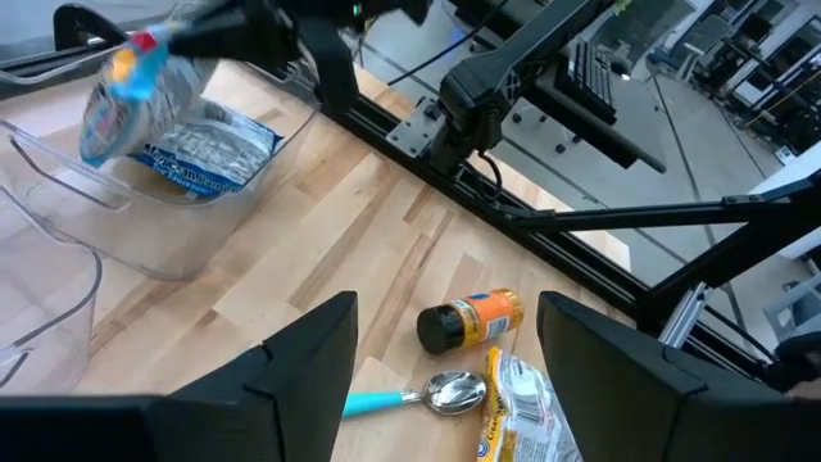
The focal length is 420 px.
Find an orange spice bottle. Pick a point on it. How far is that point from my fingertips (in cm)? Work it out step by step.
Where the fingertips would meet: at (452, 307), depth ≈ 11.0 cm
Orange spice bottle: at (468, 322), depth ≈ 39.1 cm
Forward = object depth - fingertip depth = 39.1 - 11.0 = 28.1 cm
Right of the fingertips ≈ 4.1 cm
Down from the fingertips ≈ 6.3 cm
Straight-line distance = √(forward² + right² + down²) = √(28.1² + 4.1² + 6.3²) = 29.1 cm
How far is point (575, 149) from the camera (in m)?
3.140
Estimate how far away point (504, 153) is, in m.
2.632
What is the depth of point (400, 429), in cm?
34.2
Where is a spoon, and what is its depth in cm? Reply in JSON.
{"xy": [423, 397], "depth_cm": 36.7}
